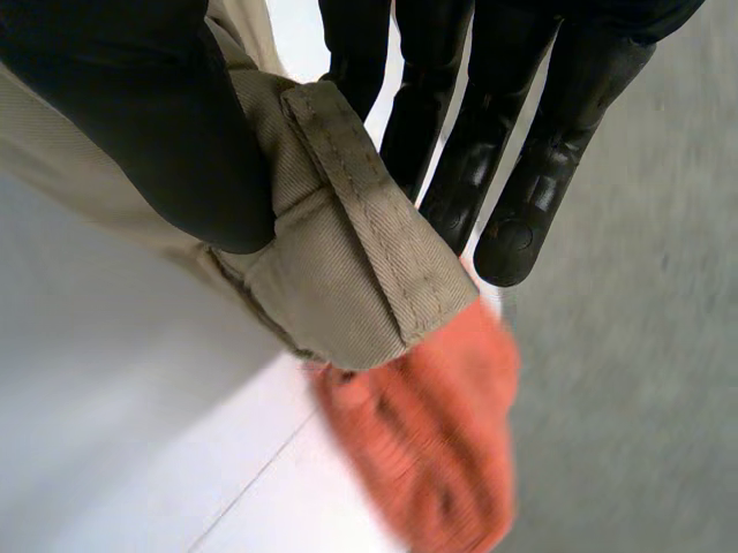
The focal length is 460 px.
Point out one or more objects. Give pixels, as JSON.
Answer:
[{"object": "waistband", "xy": [359, 265]}]

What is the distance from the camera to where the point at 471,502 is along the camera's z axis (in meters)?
0.257

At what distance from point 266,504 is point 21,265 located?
0.498 feet

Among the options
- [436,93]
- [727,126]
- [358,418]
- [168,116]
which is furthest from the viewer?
[727,126]

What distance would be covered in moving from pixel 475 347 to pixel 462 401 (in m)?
0.123

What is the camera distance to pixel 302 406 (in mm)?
260

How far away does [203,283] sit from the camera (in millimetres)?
221

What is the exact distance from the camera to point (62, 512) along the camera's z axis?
0.154 meters

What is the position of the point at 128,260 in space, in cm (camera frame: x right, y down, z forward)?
(-10.4, -0.5, 19.8)

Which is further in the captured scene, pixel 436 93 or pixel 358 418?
pixel 358 418

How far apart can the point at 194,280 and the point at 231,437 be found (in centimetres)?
7.8

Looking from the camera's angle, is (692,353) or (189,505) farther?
(692,353)

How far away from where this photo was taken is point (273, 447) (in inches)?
9.31

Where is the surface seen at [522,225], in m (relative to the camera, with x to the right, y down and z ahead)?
(0.040, -0.012, 0.115)

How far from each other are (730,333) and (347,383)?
1.838 ft

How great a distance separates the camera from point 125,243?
198 mm

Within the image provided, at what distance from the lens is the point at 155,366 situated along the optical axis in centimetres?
19.5

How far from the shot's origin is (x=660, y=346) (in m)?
0.599
